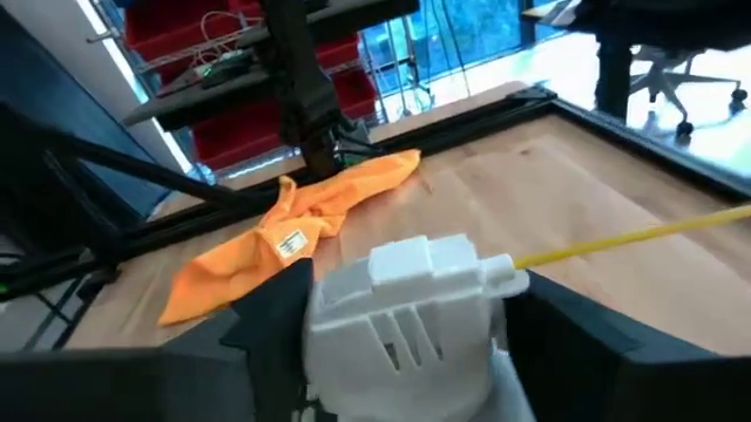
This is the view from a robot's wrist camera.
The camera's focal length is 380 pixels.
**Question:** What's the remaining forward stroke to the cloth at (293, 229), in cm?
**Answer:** Estimated 30.8 centimeters.

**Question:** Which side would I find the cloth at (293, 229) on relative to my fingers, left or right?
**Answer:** Left, as far as I can tell.

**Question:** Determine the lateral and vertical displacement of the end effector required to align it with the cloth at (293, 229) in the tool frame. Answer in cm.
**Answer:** The gripper should go 10.6 centimeters to the left and 11.9 centimeters down.

